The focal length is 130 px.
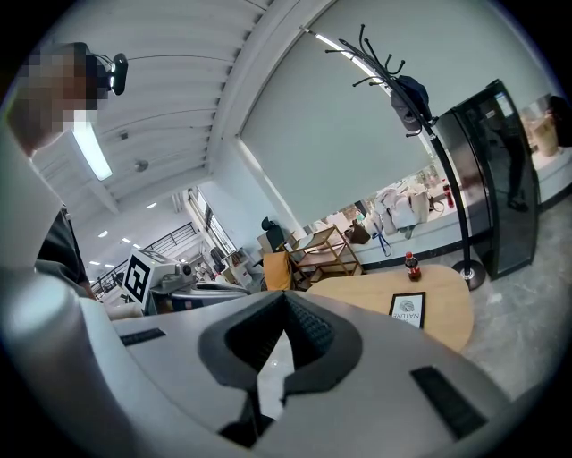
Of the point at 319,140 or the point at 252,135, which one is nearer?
the point at 319,140

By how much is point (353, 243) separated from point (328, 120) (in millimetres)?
1296

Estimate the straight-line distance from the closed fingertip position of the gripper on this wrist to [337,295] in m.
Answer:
0.84

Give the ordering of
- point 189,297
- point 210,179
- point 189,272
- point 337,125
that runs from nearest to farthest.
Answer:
point 189,297, point 189,272, point 337,125, point 210,179

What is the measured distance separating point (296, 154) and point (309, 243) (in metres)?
1.07

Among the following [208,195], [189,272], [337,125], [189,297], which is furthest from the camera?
[208,195]

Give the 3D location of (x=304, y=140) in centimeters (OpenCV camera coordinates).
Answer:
(19.9, -96.5, 137.7)

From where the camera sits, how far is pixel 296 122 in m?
1.31

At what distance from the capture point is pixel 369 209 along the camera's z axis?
4.391ft

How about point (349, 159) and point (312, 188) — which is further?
point (312, 188)

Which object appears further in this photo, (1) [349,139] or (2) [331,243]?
(2) [331,243]

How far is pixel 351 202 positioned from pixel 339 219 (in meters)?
0.57

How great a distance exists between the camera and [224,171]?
7.369 ft

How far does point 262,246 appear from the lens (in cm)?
258.2

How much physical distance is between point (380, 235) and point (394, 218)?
239mm

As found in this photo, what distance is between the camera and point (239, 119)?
1.64 meters

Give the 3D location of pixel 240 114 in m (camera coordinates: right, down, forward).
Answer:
(-0.662, -1.616, 1.565)

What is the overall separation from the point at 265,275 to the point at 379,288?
1.07m

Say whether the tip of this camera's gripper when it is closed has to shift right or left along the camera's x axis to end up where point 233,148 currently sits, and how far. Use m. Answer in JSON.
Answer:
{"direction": "left", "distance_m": 0.811}

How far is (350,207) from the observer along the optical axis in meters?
1.68

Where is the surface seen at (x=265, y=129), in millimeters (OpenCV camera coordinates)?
(-281, -1307, 1586)

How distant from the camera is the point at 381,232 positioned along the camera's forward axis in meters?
1.15

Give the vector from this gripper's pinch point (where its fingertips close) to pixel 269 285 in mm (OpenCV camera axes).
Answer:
(-173, 568, 1223)

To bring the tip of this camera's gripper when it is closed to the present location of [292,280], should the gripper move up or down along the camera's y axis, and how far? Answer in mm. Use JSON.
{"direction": "down", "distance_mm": 435}

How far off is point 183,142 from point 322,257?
2.65 metres

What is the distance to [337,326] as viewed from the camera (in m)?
0.06

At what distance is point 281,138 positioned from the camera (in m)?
1.53
